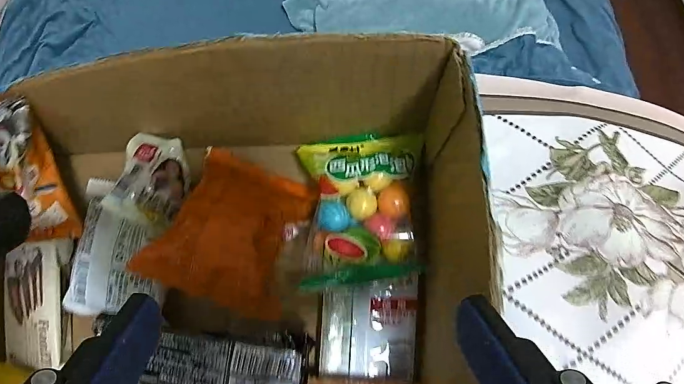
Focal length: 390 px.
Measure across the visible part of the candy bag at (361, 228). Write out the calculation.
Actual size ≈ 8.2 cm
Edges: (359, 138), (363, 282)
Size in pixels = √((363 − 359)² + (282 − 138)²) = 144 px
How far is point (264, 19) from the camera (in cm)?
67.8
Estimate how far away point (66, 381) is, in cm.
6.5
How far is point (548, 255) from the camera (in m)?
0.194
